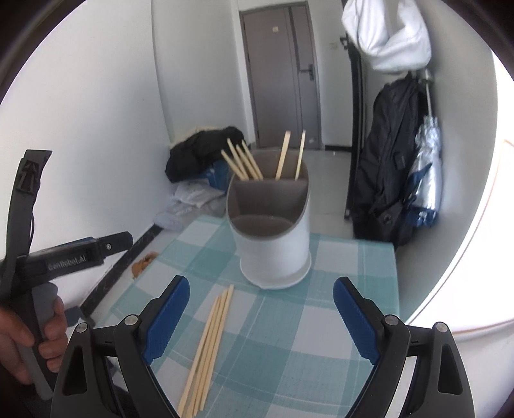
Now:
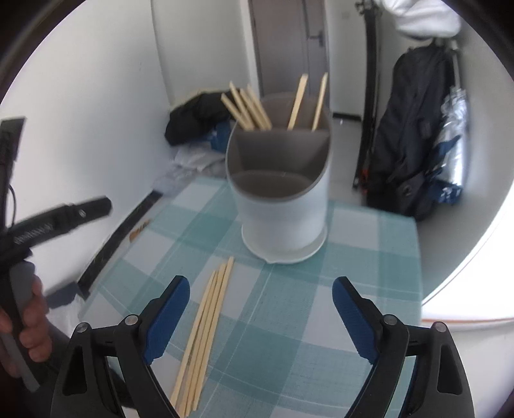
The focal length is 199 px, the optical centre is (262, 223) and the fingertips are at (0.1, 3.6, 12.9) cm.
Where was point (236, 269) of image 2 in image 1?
[236, 295]
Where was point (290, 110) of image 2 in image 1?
[277, 163]
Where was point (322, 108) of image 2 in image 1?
[302, 159]
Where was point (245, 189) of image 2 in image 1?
[242, 230]
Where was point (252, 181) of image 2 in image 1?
[247, 223]
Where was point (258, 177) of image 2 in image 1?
[252, 220]
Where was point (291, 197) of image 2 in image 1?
[279, 235]
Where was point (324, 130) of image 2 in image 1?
[304, 180]
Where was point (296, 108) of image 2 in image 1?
[282, 161]
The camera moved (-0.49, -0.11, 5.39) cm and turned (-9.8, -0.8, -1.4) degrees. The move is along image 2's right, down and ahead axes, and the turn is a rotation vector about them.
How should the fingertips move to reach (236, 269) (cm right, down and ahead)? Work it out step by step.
Match in image 1: (236, 295)
Lens distortion: too large to triangulate
Depth ~ 24.8 cm
Right of the camera ~ -3.3 cm
Down from the camera ~ 5.9 cm
From the fingertips = (right, down, depth) - fingertips = (-3.3, 5.9, 24.8) - (0.1, 3.6, 12.9) = (-3.4, 2.3, 11.9) cm
Would closing now pinch that exact spot? no
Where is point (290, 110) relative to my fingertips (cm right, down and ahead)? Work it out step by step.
Match in image 1: (277, 163)
Lens distortion: too large to triangulate
Depth ~ 20.5 cm
Right of the camera ~ 3.3 cm
Down from the camera ~ -13.2 cm
From the fingertips = (right, down, depth) - fingertips = (3.3, -13.2, 20.5) - (0.1, 3.6, 12.9) = (3.2, -16.8, 7.6) cm
Would closing now pinch that exact spot? no
